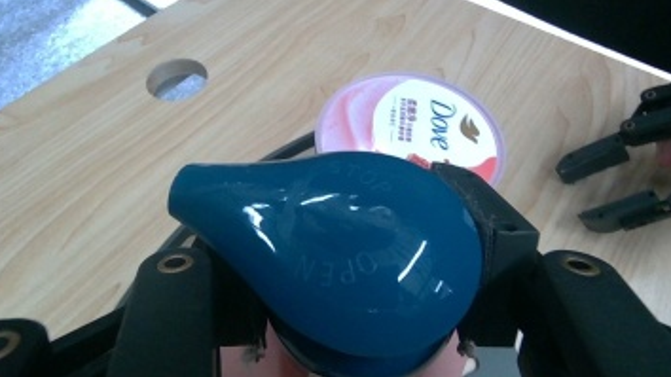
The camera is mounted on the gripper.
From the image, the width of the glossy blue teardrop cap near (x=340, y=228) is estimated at 1.8 inches.
